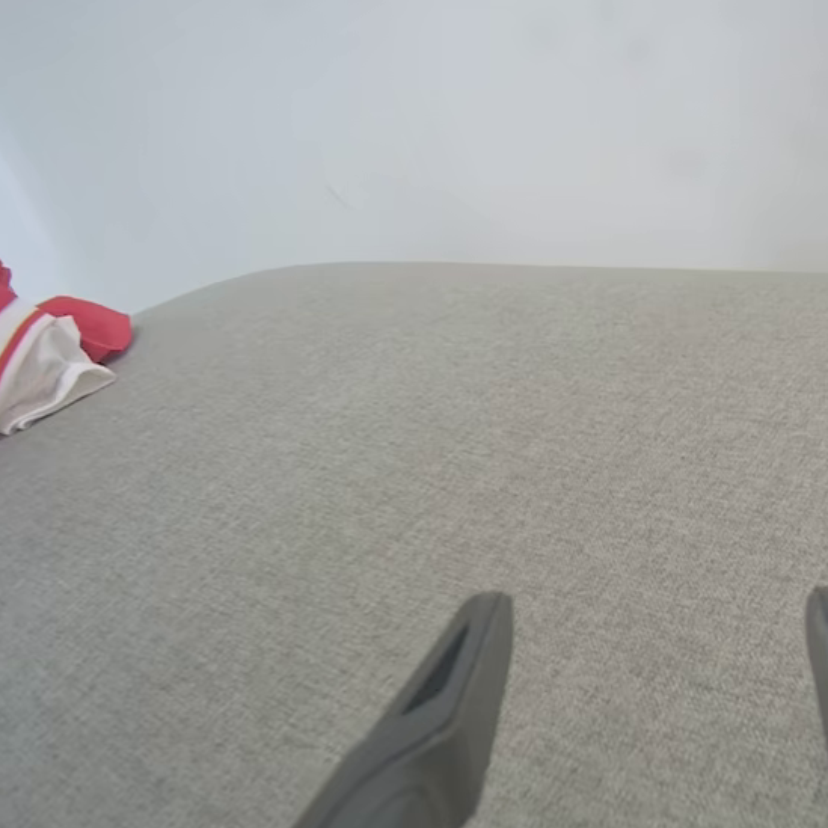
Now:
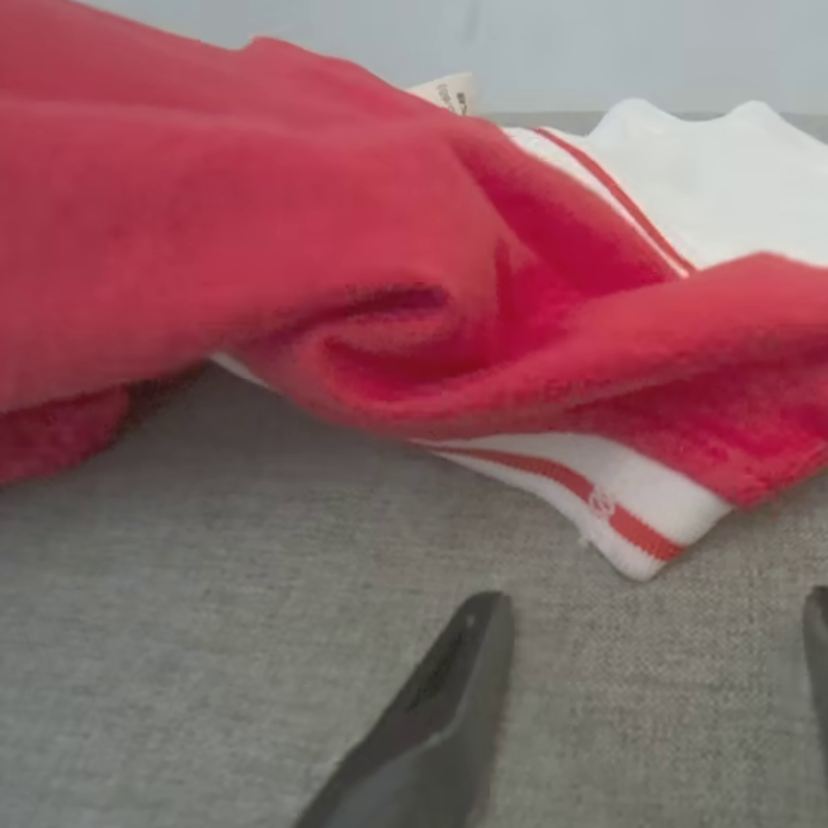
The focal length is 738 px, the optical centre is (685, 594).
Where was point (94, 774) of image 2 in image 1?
out of view
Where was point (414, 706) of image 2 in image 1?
on the gripper
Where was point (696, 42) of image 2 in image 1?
out of view
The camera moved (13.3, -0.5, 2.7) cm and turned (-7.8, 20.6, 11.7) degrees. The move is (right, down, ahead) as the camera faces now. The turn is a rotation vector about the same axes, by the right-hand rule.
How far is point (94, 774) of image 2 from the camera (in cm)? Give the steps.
In image 1: out of view, so can't triangulate
Estimated depth ~ 9.8 cm
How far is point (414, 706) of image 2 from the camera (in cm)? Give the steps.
In image 1: it moves with the camera, so can't triangulate
Estimated depth ~ 8.8 cm
